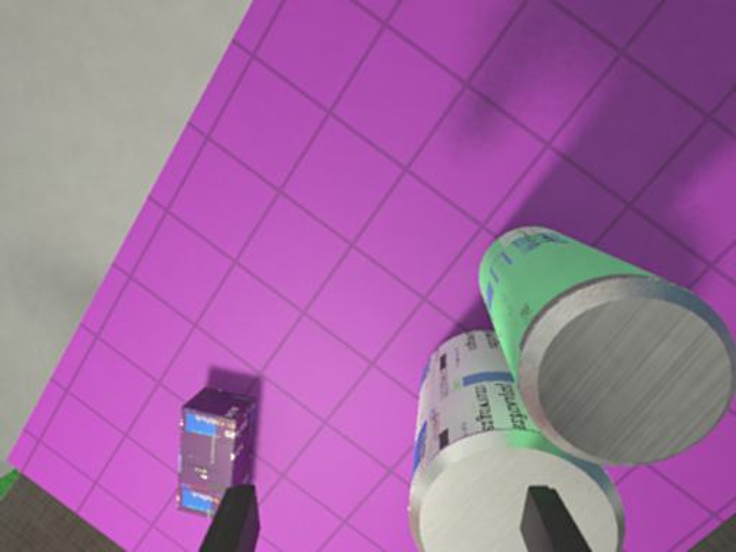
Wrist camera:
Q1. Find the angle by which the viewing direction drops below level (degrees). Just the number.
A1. 75

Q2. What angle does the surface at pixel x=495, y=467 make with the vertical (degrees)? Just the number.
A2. 90

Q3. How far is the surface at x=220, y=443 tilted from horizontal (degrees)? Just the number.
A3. 0

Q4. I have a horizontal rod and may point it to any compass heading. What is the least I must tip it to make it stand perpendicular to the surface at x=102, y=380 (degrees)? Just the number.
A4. 90

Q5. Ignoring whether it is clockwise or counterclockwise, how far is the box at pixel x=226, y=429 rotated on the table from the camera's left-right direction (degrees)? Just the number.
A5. 82

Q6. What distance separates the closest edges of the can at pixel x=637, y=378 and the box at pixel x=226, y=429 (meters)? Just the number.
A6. 0.159

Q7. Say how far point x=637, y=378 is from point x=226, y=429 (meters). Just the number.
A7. 0.223

